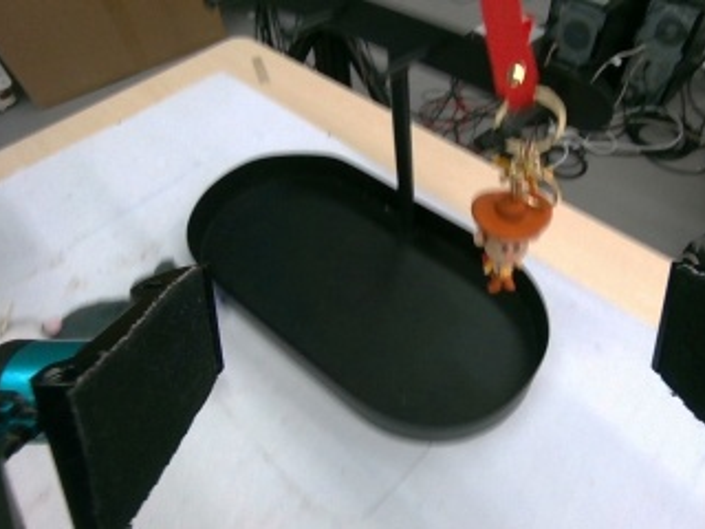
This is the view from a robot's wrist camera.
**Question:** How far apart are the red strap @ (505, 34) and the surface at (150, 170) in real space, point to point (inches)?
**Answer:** Roughly 15.2in.

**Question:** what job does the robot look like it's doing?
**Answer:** handling a keychain on a stand

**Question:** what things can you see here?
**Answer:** there's a black oval tray with an upright post, a keychain with a little figure in an orange hat, a red strap, a white-covered table, black gripper jaws, and cables and speakers in the background.

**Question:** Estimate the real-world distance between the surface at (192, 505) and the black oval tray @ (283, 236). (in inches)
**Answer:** Roughly 8.1in.

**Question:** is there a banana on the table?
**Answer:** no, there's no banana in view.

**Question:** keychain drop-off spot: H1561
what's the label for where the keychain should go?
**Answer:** the keychain should go to H1561.

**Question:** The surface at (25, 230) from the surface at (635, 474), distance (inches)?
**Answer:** Roughly 20.2in.

